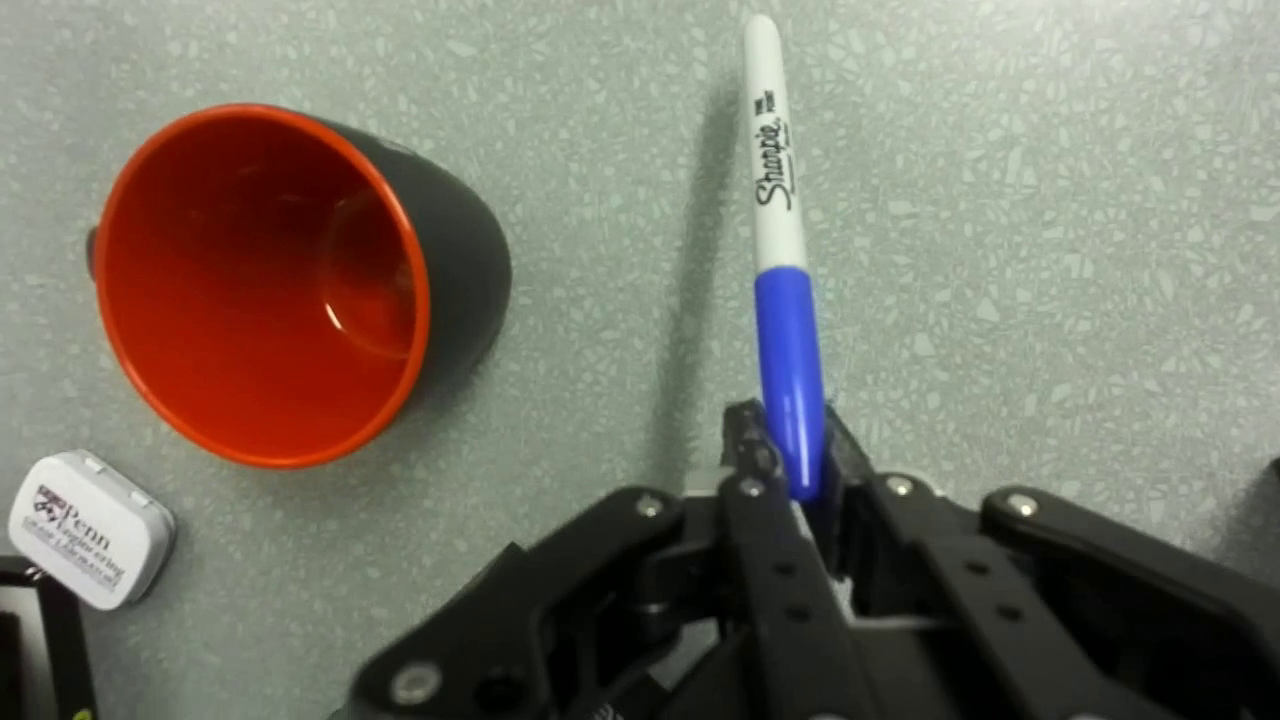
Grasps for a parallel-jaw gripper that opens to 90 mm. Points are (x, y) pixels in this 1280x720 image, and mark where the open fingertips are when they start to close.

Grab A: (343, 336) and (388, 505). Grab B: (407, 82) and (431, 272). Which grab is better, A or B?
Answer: A

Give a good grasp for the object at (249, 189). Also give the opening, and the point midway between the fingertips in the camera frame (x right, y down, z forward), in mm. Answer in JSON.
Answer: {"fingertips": [[390, 458], [434, 131]], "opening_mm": 90, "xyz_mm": [-62, -16, 197]}

